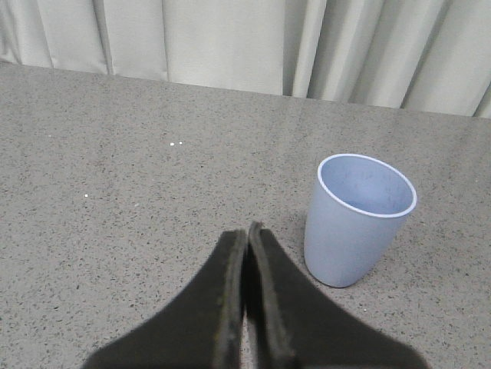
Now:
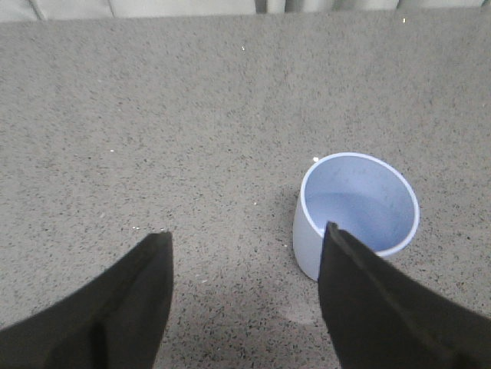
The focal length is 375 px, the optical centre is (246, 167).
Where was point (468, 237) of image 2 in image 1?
[466, 274]
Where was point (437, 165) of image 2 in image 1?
[436, 216]
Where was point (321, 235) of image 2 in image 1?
[334, 198]
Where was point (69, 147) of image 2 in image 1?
[117, 155]
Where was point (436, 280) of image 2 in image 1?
[437, 302]
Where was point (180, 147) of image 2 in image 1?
[210, 169]
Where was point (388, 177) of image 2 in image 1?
[391, 178]
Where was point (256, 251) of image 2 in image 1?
hidden
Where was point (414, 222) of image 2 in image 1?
[413, 202]
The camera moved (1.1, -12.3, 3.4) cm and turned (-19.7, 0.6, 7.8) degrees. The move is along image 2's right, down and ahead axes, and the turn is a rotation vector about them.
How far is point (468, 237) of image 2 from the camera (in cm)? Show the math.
Same point in image 1: (466, 274)
Lens distortion: small
With the camera's turn undone = (466, 274) rotated by (19.7, -0.6, -7.8) degrees = (459, 113)
Parallax in y = 113 - 237 = -124 px
Pixels from centre = 113 - 167 = -54 px
Depth = (focal length × move down - pixels from centre × move ahead) / parallax = (375 × (-12.3) - (-54) × 3.4) / (-124) = (-4612.5 - (-183.6)) / (-124) = -4428.9 / (-124) = 35.7 cm
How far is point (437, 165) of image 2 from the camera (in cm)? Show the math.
Same point in image 1: (436, 216)
Lens distortion: small
With the camera's turn undone = (436, 216) rotated by (19.7, -0.6, -7.8) degrees = (432, 59)
Parallax in y = 59 - 165 = -106 px
Pixels from centre = 59 - 167 = -108 px
Depth = (focal length × move down - pixels from centre × move ahead) / parallax = (375 × (-12.3) - (-108) × 3.4) / (-106) = (-4612.5 - (-367.2)) / (-106) = -4245.3 / (-106) = 40.1 cm
